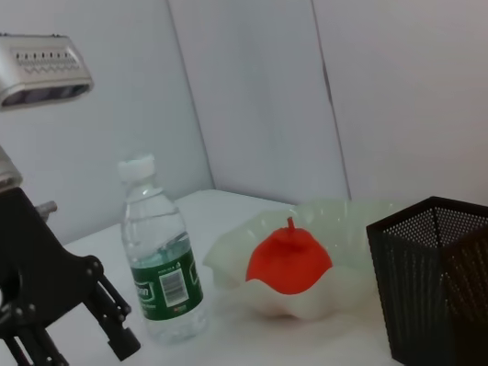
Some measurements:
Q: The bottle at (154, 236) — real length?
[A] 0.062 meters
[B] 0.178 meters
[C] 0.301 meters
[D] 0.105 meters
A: B
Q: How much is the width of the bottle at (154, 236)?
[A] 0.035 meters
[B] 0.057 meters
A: B
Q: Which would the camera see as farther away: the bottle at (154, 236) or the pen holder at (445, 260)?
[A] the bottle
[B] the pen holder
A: A
